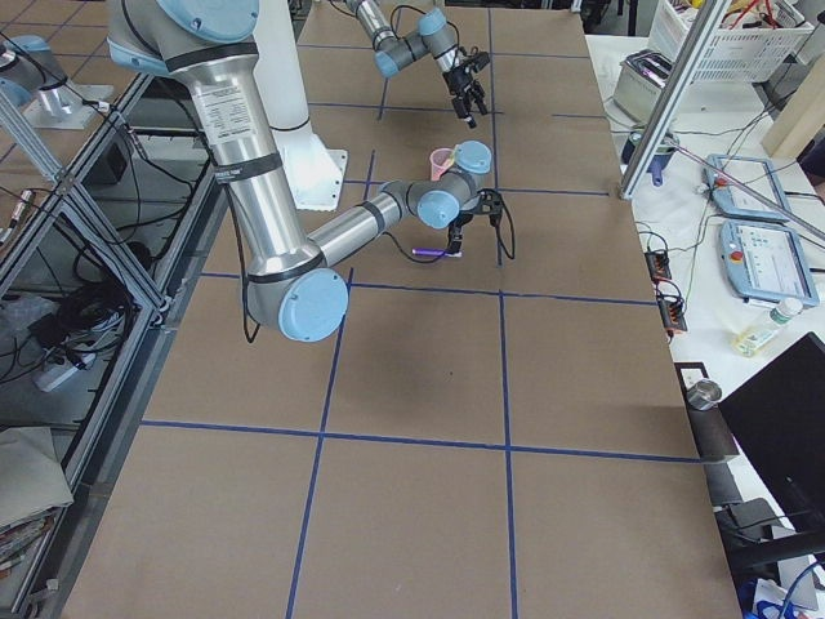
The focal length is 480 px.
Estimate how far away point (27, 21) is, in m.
2.125
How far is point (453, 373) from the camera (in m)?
1.108
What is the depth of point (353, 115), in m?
1.692
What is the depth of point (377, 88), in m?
1.781
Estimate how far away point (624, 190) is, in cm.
142.2
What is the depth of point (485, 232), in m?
1.358
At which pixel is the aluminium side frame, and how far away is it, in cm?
(102, 241), 174.9 cm
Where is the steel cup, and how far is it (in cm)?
(704, 395), 108.4 cm
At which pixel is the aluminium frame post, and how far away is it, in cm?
(674, 103), 117.0 cm
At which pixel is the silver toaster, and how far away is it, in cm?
(642, 76), 174.5 cm
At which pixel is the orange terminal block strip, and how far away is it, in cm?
(670, 308), 129.3 cm
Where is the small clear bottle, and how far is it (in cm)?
(750, 338), 120.8 cm
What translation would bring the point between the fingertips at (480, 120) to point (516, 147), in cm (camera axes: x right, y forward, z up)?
14.1, 14.4, -3.5
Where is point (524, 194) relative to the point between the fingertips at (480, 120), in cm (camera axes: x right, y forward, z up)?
13.7, 2.1, -21.7
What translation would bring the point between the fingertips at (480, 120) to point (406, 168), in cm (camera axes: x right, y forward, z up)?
-22.3, 8.4, -12.0
